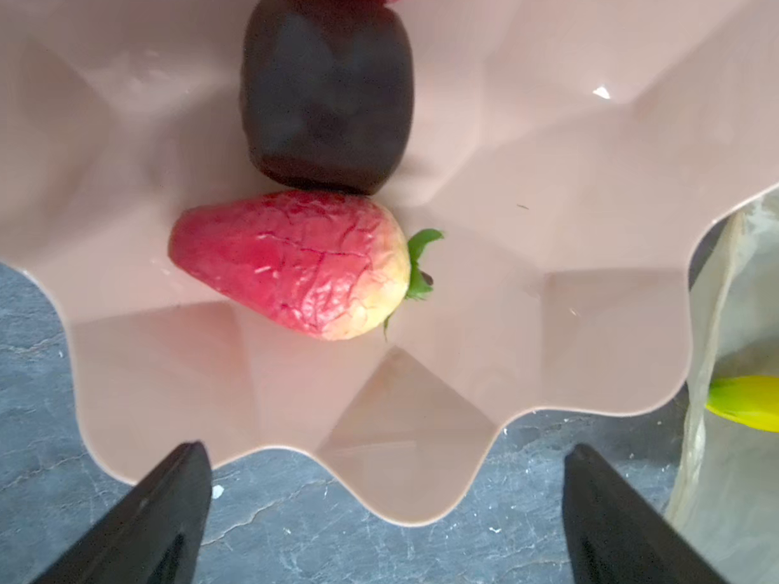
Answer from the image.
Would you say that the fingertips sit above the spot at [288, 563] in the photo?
Yes.
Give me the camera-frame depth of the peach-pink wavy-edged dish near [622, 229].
The camera sees the peach-pink wavy-edged dish near [622, 229] at a depth of 16.3 cm.
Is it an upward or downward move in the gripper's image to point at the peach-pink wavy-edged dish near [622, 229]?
For the jaws to point directly at the peach-pink wavy-edged dish near [622, 229], the camera frame direction is up.
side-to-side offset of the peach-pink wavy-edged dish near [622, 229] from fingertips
Relative to the jaws, the side-to-side position of the peach-pink wavy-edged dish near [622, 229] is 9.4 cm right.
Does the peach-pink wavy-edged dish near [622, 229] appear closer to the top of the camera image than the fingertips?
Yes.
